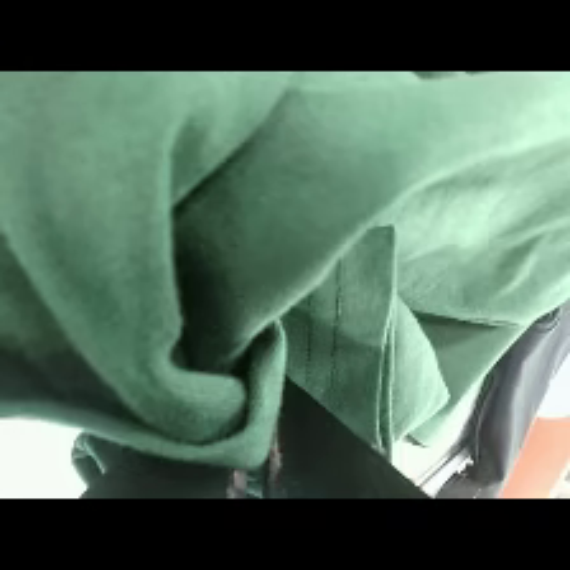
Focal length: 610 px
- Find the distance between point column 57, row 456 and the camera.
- Close to 17.3 centimetres.
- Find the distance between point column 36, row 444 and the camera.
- Close to 16.4 centimetres.
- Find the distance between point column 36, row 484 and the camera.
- Close to 17.1 centimetres.
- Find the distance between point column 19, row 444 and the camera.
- Close to 15.9 centimetres.
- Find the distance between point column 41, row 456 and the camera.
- Close to 16.8 centimetres.
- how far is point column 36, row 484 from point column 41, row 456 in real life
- I'd say 0.9 centimetres.
